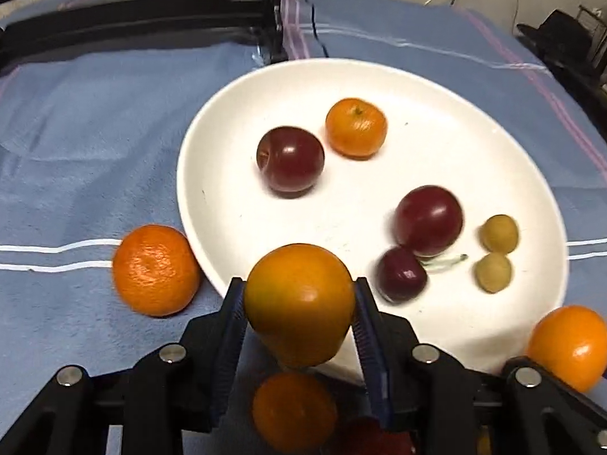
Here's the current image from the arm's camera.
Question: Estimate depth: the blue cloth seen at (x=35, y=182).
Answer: Estimated at 20 centimetres.

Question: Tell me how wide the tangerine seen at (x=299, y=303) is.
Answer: Looks like 4 centimetres.

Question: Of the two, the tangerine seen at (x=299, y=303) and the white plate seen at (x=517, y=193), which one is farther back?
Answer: The white plate sits farther back.

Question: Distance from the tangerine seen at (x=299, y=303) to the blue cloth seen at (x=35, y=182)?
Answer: roughly 21 centimetres

